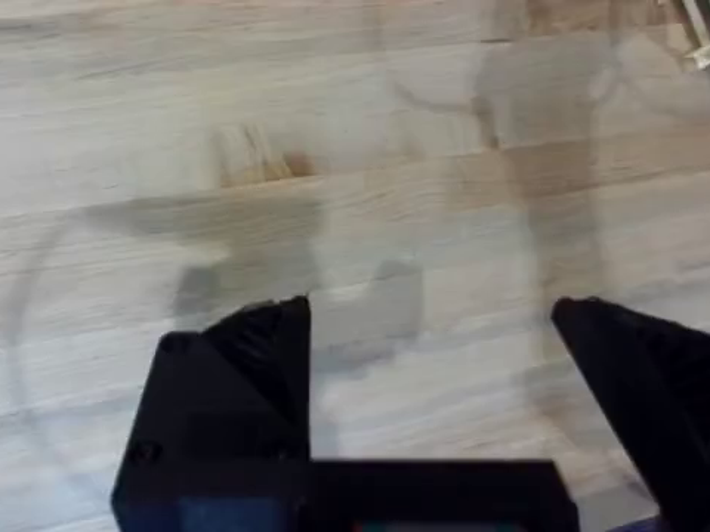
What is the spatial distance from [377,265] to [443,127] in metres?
0.127

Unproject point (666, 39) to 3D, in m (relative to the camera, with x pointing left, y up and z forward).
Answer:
(-0.280, 0.205, 0.515)

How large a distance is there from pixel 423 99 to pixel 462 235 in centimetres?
11.7

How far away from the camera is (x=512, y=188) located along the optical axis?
0.476 meters

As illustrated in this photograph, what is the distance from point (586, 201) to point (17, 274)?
0.468 m

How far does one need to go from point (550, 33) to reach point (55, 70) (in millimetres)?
402

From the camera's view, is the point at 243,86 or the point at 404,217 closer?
the point at 243,86

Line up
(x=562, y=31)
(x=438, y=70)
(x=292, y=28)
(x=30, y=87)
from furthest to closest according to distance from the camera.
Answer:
(x=562, y=31)
(x=438, y=70)
(x=292, y=28)
(x=30, y=87)

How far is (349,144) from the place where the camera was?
17.07 inches

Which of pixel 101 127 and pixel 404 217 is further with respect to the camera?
pixel 404 217

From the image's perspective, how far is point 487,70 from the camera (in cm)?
46.6

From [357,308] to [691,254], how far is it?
32.7cm

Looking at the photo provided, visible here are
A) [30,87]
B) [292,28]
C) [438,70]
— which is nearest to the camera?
[30,87]

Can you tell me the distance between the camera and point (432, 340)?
45.9 centimetres

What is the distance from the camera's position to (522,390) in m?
0.485

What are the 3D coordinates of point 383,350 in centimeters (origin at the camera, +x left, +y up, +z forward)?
(-2.3, -7.0, 44.7)

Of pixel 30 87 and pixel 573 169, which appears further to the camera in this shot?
pixel 573 169

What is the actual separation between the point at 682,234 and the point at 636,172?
0.076 metres

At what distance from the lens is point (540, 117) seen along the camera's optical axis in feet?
1.579

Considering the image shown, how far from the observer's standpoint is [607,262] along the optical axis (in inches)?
19.87

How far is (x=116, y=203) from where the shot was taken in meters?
0.384

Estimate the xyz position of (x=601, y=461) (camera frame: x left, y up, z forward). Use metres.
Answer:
(-0.224, -0.179, 0.510)

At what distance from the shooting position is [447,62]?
1.495 feet
